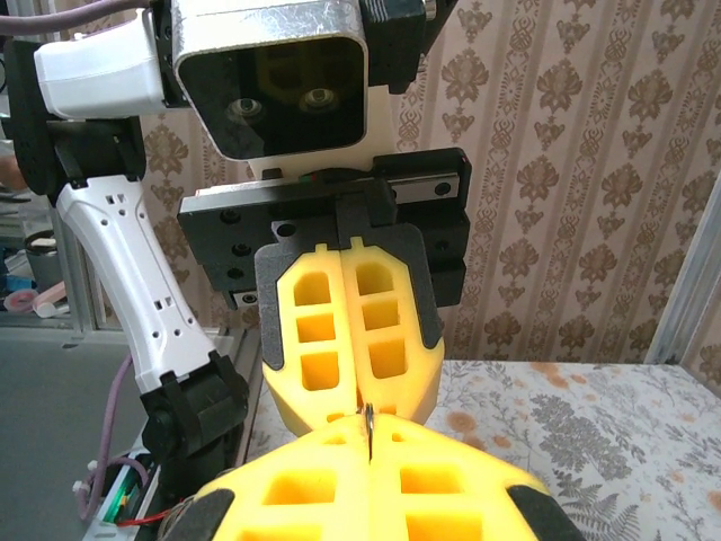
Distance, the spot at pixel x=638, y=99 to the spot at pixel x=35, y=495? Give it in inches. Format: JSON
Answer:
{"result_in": 35.6}
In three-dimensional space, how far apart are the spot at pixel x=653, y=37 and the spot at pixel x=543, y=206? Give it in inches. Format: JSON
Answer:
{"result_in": 10.7}
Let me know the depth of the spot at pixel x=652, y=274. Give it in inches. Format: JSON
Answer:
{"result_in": 30.2}
